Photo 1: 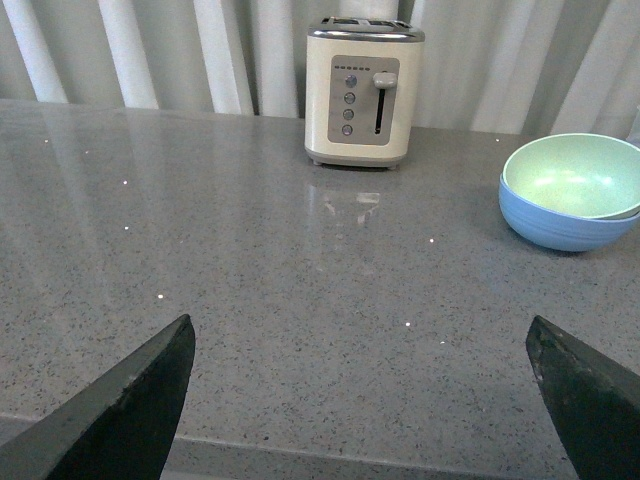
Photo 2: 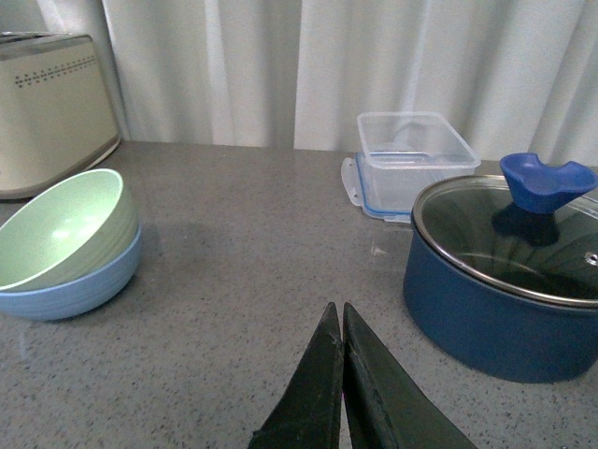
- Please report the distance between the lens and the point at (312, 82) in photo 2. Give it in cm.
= 59.2
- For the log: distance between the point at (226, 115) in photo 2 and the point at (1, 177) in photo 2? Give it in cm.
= 33.1
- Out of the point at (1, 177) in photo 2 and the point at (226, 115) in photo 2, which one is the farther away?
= point at (226, 115) in photo 2
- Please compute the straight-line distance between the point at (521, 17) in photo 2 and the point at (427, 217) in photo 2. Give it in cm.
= 41.2
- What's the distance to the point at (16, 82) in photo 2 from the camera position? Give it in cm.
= 42.3
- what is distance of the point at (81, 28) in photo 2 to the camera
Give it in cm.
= 57.5
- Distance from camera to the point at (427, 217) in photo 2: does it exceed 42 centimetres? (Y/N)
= N
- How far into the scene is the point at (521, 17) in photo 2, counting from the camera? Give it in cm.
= 50.3
